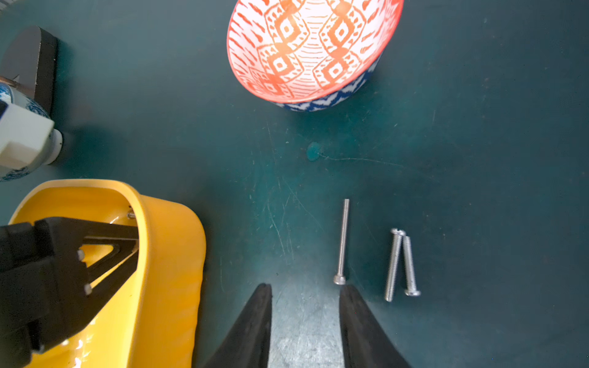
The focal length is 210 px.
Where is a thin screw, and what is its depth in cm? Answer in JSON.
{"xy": [338, 279], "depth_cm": 14.7}
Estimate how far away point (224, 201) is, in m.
0.191
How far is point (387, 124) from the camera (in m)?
0.162
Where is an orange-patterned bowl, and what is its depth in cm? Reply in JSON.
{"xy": [305, 49], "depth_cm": 18.4}
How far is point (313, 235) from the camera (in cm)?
16.1
